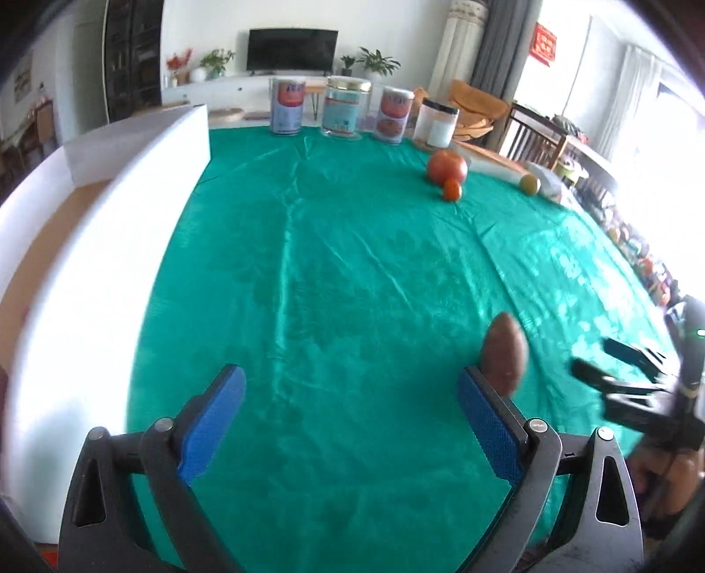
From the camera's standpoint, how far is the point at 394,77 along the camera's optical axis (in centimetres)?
213.8

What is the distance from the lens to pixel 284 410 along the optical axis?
16.0 cm

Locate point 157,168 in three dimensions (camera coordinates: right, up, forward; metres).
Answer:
(-0.176, 0.113, 0.185)

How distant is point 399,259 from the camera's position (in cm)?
27.0

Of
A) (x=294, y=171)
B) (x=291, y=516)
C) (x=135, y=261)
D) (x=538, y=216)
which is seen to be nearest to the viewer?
(x=291, y=516)

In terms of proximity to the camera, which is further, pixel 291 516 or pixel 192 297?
pixel 192 297

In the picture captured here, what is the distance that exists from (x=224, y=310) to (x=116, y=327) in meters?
0.09

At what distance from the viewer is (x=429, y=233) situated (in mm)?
310

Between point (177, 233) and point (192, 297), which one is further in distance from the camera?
point (177, 233)

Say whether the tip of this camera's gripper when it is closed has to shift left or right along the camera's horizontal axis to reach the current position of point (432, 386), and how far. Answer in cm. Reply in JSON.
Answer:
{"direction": "right", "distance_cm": 6.1}

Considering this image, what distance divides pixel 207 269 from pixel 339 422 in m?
0.17

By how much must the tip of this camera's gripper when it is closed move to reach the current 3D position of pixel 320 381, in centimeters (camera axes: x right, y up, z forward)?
(-1.9, -2.6, 4.6)

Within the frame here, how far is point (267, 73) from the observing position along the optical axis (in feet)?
6.51

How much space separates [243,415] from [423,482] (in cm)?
12.4

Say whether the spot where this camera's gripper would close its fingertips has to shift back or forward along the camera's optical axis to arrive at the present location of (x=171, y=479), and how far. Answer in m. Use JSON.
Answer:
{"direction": "back", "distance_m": 0.088}

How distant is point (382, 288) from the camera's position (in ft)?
0.79

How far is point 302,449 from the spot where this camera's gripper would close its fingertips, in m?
0.07

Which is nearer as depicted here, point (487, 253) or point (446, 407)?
point (446, 407)

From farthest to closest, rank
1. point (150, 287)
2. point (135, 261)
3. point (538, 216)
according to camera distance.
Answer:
point (538, 216) > point (150, 287) > point (135, 261)

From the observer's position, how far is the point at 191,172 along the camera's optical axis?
0.28 m

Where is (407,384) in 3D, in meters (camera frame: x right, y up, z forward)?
(0.042, -0.067, 0.185)

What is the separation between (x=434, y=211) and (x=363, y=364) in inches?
9.75

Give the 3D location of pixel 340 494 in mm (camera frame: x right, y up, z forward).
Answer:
(-5, -121, 130)

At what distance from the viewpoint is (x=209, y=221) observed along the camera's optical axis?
26.5 centimetres

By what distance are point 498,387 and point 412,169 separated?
390 mm

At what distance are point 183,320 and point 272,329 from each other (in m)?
0.07

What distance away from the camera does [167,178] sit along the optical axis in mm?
214
